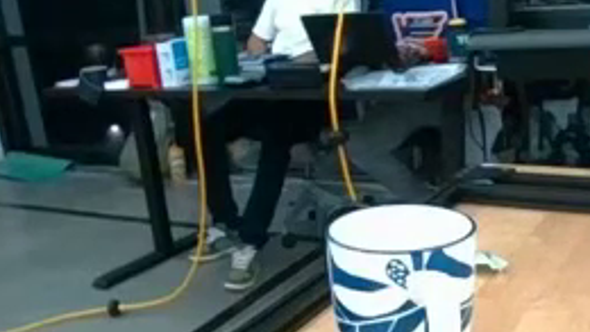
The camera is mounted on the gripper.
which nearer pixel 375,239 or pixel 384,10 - Pixel 375,239
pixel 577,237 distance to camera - 0.676 metres
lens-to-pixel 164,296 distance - 2.895 metres
